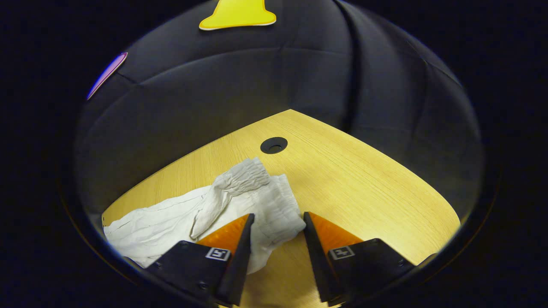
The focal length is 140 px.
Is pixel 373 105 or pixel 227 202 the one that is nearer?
pixel 227 202

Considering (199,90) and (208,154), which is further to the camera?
(208,154)

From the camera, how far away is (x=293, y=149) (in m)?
0.24

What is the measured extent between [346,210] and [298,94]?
37.1 cm

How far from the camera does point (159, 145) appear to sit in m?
0.23

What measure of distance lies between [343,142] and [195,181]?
11.31 inches

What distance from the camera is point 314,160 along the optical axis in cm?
21.1

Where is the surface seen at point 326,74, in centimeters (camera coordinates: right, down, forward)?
(15.7, -28.9, 32.5)

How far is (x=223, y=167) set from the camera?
24.0cm

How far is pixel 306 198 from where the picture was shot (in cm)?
16.1

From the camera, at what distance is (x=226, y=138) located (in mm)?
324

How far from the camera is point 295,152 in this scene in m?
0.24

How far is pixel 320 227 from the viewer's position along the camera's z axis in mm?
95

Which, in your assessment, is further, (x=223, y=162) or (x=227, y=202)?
(x=223, y=162)

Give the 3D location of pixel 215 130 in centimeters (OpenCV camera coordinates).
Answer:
(-14.6, -7.4, 30.8)

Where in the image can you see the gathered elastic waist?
[257,188]

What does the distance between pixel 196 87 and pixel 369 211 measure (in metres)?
0.36

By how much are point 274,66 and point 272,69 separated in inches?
0.42
